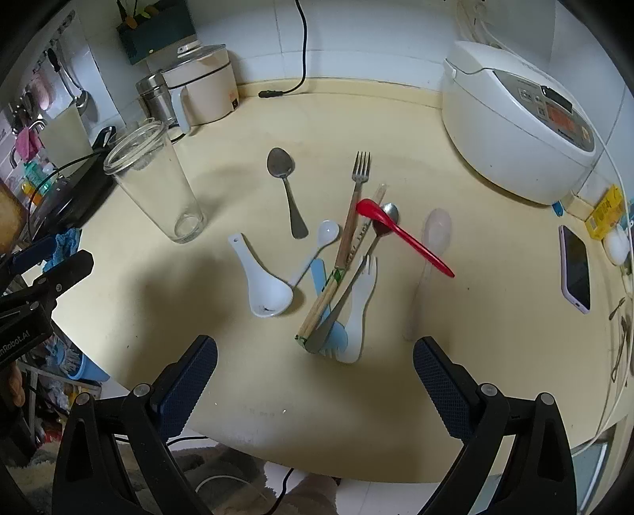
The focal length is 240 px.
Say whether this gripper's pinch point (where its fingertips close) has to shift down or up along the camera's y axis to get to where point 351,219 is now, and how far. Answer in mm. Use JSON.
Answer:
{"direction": "up", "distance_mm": 96}

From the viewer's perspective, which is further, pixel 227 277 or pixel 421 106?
pixel 421 106

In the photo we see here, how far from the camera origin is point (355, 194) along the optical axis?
30.7cm

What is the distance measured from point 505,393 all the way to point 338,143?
0.433 metres

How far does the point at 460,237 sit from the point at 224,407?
0.328 metres

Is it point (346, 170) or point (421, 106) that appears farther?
point (421, 106)

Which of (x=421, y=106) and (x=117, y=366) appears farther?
(x=421, y=106)

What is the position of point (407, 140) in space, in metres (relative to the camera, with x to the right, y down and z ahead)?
(0.169, -0.234, 0.373)

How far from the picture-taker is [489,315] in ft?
0.706

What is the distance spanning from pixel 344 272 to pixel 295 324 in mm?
74

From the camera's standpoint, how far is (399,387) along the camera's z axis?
0.640ft

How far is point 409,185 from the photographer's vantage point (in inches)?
12.40

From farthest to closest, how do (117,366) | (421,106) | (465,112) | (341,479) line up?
(421,106) > (465,112) > (117,366) > (341,479)

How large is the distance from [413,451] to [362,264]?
197 mm

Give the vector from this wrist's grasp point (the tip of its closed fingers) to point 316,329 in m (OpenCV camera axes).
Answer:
(0.002, 0.019, 0.096)

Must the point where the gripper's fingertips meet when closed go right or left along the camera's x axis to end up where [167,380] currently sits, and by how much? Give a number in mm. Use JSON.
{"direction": "left", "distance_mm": 54}

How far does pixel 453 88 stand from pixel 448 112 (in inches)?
2.74

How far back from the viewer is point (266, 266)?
0.884ft

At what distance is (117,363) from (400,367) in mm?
331

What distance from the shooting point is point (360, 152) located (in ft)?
1.180

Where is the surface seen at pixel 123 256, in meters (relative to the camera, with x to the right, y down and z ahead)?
(-0.303, -0.023, 0.304)

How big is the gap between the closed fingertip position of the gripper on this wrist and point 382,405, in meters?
0.119

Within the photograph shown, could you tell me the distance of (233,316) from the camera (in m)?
0.243

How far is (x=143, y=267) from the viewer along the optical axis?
287 mm

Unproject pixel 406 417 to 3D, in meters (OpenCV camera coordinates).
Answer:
(0.084, 0.133, 0.180)

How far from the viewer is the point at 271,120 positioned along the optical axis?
1.467 feet

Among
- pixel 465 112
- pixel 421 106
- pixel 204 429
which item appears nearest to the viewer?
pixel 204 429
